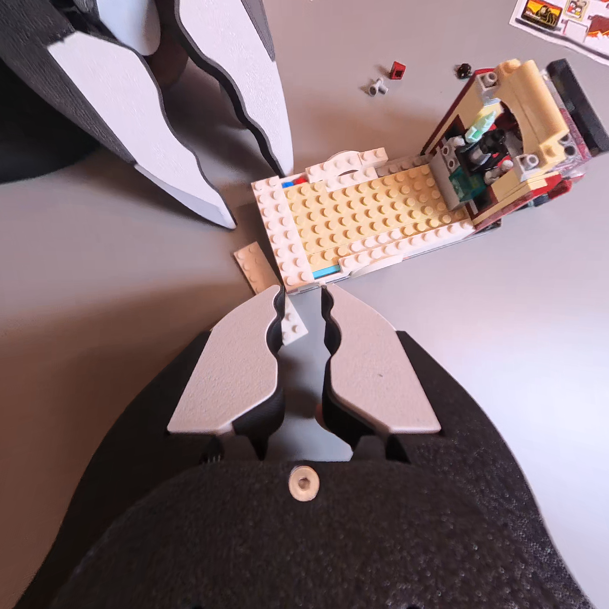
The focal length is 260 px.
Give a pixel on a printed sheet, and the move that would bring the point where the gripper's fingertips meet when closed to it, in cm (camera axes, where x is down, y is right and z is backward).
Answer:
[560,26], offset (-20.3, 19.5, -5.0)

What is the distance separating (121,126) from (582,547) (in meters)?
0.317

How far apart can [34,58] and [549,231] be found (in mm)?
275

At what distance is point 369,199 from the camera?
0.149 meters

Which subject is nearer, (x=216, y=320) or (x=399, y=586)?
(x=399, y=586)

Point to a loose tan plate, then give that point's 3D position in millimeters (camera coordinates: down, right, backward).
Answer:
(255,267), at (-23, -30, -157)

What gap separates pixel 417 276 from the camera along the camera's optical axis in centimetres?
16.2

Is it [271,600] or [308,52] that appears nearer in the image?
[271,600]

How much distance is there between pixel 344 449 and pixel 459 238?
139mm

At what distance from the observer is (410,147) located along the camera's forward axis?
6.90 inches

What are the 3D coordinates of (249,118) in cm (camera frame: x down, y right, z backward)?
(-9.3, -2.7, -12.7)

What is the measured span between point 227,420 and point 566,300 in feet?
0.705

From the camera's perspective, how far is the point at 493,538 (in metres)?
0.043

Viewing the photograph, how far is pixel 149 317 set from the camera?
15.1 cm

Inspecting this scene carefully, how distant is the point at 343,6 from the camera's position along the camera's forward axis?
189mm

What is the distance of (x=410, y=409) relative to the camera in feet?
0.221

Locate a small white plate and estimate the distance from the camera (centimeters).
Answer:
[293,324], 15.4 centimeters

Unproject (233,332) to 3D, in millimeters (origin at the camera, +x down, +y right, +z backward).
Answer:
(10, -26, -94)

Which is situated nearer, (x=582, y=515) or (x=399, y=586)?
(x=399, y=586)

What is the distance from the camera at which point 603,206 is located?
0.573 feet
